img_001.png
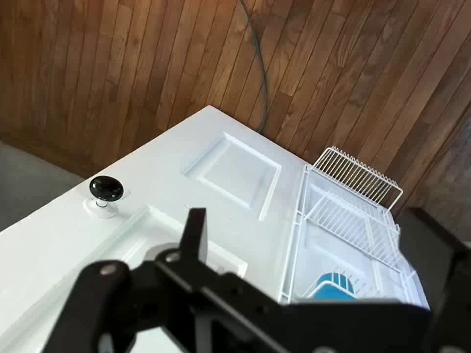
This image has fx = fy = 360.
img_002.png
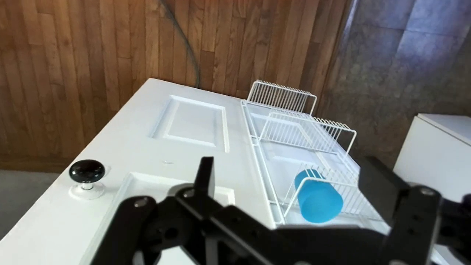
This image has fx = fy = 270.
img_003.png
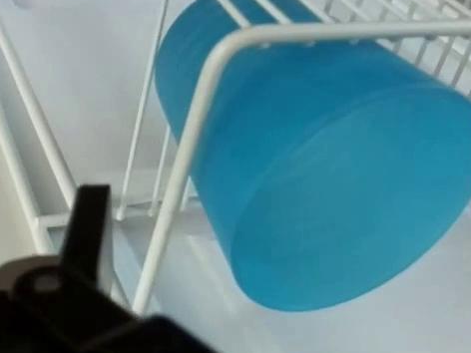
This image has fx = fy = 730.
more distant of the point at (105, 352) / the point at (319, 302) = point at (319, 302)
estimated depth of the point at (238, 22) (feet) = 0.6
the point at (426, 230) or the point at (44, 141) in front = point at (426, 230)
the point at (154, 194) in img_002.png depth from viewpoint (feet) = 1.7
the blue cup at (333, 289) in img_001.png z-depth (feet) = 1.7
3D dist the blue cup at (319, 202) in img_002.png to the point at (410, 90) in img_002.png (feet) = 3.6
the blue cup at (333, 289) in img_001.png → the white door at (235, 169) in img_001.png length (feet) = 1.7
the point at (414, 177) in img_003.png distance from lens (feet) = 0.7
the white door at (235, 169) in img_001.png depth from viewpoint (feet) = 3.2
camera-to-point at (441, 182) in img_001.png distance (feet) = 4.0
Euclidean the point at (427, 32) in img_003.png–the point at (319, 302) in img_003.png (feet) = 0.3
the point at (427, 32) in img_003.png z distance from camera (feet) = 0.6
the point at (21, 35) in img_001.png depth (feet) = 4.6
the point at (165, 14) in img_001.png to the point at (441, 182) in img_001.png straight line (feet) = 3.6
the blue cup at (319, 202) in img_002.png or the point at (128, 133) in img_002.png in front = blue cup at (319, 202) in img_002.png
